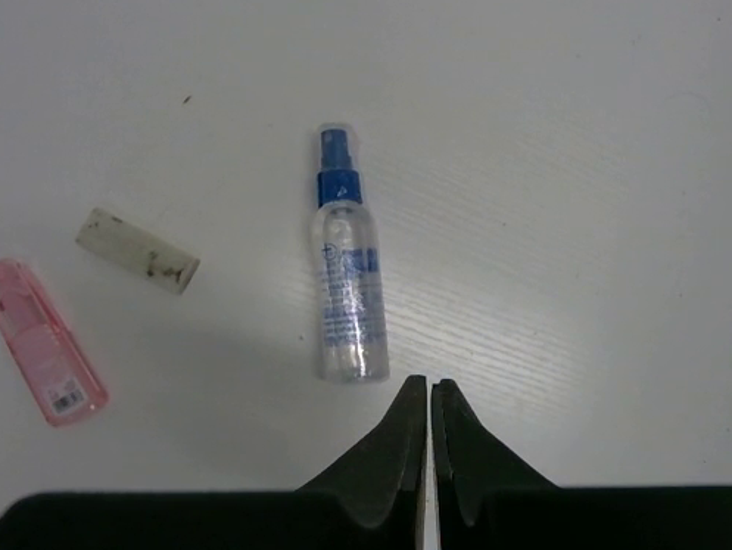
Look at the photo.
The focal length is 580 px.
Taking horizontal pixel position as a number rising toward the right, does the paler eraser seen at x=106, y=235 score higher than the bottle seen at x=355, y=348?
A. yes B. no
B. no
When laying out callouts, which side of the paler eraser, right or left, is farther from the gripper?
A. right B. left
B. left
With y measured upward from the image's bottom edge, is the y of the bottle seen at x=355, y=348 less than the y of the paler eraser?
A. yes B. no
A. yes
